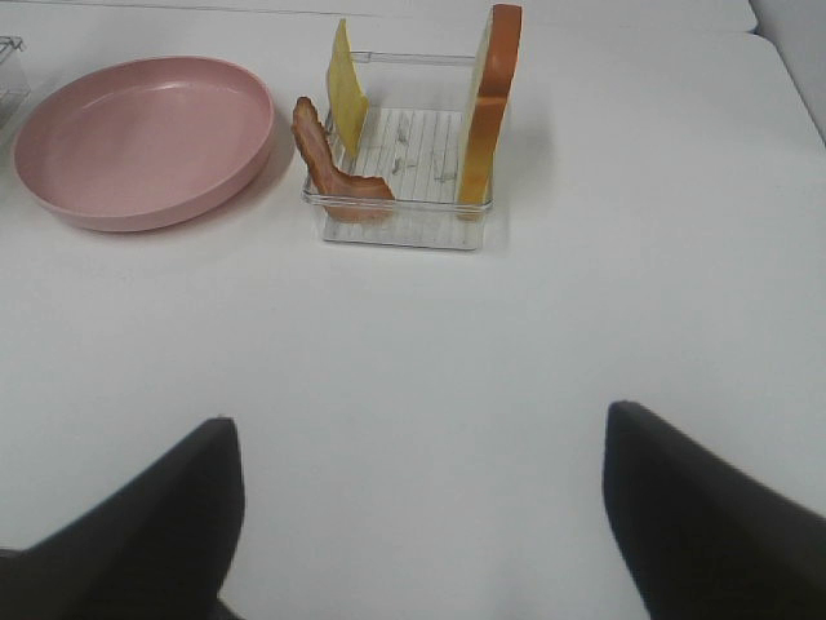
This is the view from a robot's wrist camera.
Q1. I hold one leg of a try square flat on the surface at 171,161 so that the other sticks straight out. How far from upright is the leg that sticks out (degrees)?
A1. 1

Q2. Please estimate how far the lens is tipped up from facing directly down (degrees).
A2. 37

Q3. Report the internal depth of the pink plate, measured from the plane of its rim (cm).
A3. 2.4

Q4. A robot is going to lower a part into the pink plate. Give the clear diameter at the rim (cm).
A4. 19.6

